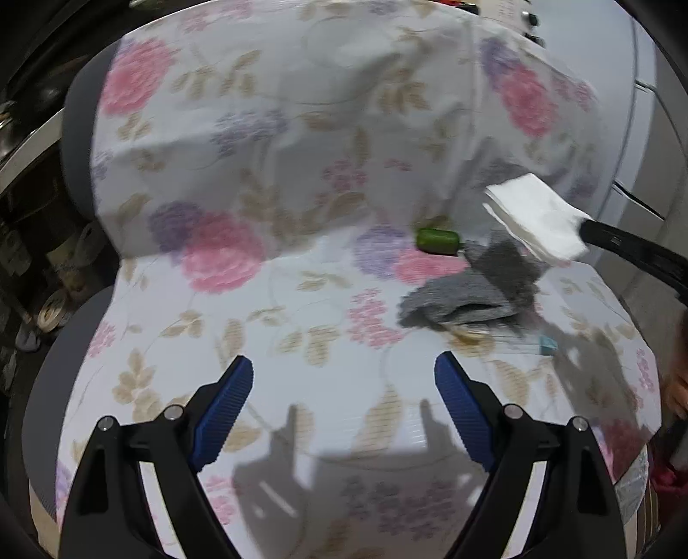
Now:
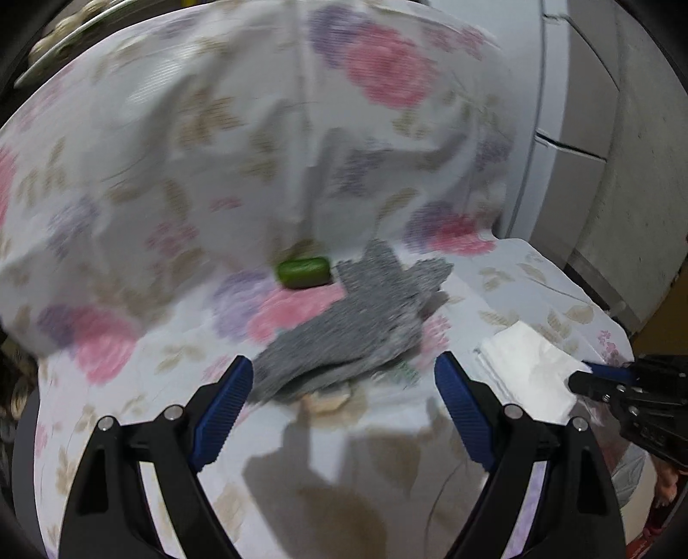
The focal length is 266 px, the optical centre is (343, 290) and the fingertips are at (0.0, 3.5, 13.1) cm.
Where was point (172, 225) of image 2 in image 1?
[350, 166]
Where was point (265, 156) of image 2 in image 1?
[440, 139]
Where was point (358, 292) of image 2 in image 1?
[488, 264]
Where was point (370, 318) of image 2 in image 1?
[501, 282]
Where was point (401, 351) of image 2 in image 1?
[523, 308]
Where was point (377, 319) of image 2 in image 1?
[507, 284]
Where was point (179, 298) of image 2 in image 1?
[325, 232]
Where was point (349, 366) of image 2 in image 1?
[490, 310]
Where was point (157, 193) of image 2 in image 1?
[347, 134]
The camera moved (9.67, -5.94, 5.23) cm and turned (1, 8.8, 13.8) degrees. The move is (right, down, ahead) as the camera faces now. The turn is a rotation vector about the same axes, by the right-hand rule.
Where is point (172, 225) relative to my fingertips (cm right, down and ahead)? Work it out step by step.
Match in image 1: (350, 166)
Lens distortion: too large to triangulate
Depth by eye ≈ 20.5 cm
Right of the camera ≈ -16.0 cm
Down from the camera ≈ -6.0 cm
Offset = (right, down, depth) − fingertips = (-16.0, -6.0, 20.5) − (0.0, 3.5, 13.1) = (-16.0, -9.5, 7.4) cm
Between the fingers? no
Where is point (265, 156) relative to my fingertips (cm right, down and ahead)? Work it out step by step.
Match in image 1: (440, 139)
Lens distortion: too large to triangulate
Depth by eye ≈ 21.1 cm
Right of the camera ≈ -7.1 cm
Down from the camera ≈ -12.1 cm
Offset = (right, down, depth) − fingertips = (-7.1, -12.1, 21.1) − (0.0, 3.5, 13.1) = (-7.1, -15.6, 8.0) cm
Between the fingers? no
